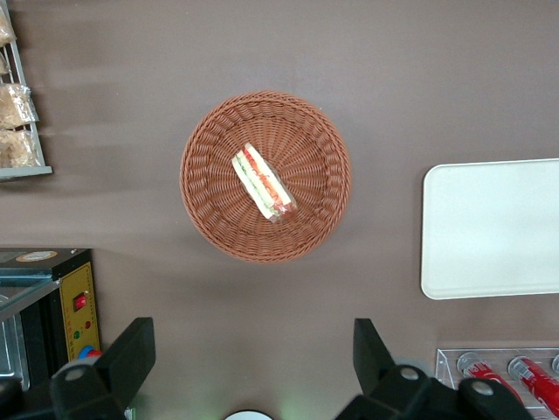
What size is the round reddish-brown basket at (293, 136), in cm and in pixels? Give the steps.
Actual size ≈ 29.0 cm
Opposite edges: (265, 91), (265, 262)
Size in the image = 262 − 91 = 171 px
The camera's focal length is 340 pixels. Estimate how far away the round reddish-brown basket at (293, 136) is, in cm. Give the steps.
Distance from the camera = focal length × actual size / size in the image = 340 × 29.0 / 171 = 57.7 cm
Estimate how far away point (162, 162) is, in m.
0.63
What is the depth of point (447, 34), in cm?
58.7
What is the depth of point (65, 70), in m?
0.60
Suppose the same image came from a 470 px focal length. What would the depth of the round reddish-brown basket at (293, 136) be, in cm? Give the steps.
Distance from the camera = focal length × actual size / size in the image = 470 × 29.0 / 171 = 79.7 cm
